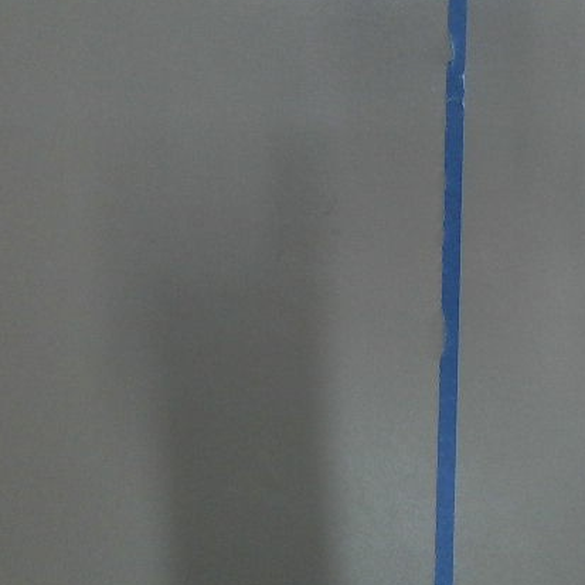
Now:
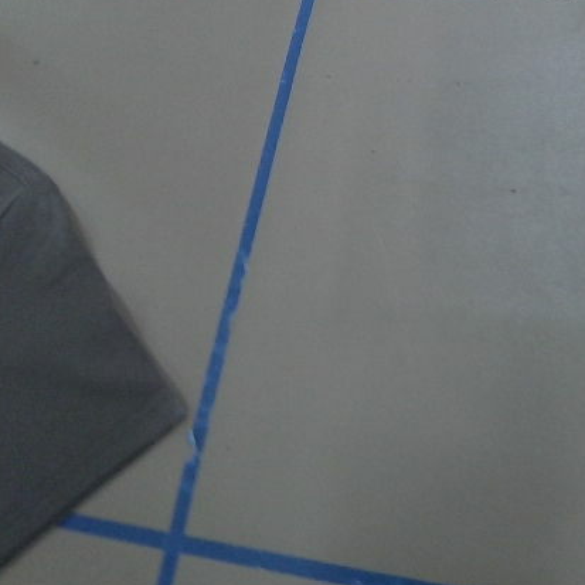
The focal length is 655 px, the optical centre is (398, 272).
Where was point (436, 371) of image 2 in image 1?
out of view
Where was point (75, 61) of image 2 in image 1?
out of view
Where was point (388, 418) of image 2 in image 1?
out of view
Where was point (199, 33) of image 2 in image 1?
out of view
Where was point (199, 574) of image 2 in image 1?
out of view
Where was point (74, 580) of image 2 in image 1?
out of view
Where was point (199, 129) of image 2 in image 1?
out of view
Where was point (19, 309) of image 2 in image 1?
out of view
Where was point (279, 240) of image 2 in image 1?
out of view
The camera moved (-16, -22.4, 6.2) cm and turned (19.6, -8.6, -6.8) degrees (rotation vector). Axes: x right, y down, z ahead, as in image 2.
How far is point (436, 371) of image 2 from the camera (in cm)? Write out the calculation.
Match in image 1: out of view, so can't triangulate
Estimated depth: about 39.6 cm
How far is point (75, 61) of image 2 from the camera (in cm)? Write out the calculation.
Match in image 1: out of view, so can't triangulate
Estimated depth: about 51.8 cm
